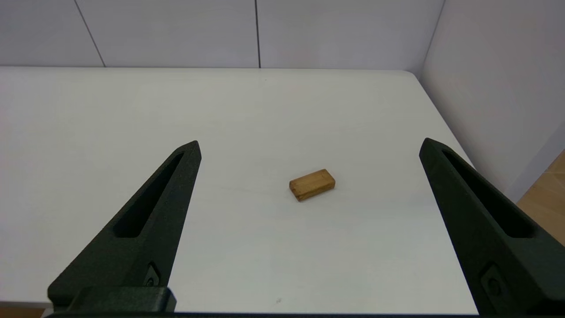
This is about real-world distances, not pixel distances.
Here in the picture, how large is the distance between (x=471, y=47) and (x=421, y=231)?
14.35 inches

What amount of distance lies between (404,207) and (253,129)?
0.29 metres

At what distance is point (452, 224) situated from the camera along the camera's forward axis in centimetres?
9.8

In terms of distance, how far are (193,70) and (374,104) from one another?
0.46 m

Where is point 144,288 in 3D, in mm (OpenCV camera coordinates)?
(-30, 28, 62)

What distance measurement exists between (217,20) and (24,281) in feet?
1.88

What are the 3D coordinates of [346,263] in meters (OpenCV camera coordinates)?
(0.073, 0.119, 0.329)

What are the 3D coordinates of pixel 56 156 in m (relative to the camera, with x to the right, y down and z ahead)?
(-0.384, -0.008, 0.478)

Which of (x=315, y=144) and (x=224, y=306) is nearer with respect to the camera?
(x=224, y=306)

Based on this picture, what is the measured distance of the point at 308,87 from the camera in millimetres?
661

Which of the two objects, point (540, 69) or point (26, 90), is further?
point (26, 90)

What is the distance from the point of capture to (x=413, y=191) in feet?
1.36

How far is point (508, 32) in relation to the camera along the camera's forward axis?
0.42 m

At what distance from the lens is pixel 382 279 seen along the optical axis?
1.031 feet

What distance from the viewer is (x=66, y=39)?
27.01 inches

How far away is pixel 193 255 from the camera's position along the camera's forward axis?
33.7 centimetres

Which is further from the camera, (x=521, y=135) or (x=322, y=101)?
(x=322, y=101)

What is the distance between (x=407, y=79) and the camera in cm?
69.0

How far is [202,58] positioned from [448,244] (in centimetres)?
64.9

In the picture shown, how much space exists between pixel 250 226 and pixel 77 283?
310 millimetres

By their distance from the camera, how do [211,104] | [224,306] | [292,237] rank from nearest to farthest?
1. [224,306]
2. [292,237]
3. [211,104]

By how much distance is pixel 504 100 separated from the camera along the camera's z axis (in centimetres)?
42.6

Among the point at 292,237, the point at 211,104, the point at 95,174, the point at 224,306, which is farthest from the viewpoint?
the point at 211,104
